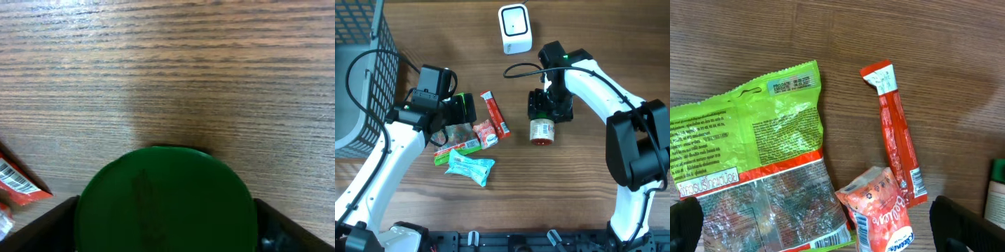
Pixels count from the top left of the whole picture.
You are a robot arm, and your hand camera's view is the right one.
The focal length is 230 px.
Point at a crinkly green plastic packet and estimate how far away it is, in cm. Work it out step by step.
Pixel: (742, 127)
Endpoints: (680, 196), (821, 155)
Apparent span = √((821 − 680)² + (196 − 155)²) = 147 px
True span ≈ 11.8 cm
Distance from the camera = focal length × true span ÷ apparent span = 230 × 11.8 ÷ 147 = 18.5 cm
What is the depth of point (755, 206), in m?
0.185
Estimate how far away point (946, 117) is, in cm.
25.0
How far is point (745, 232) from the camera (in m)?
0.183
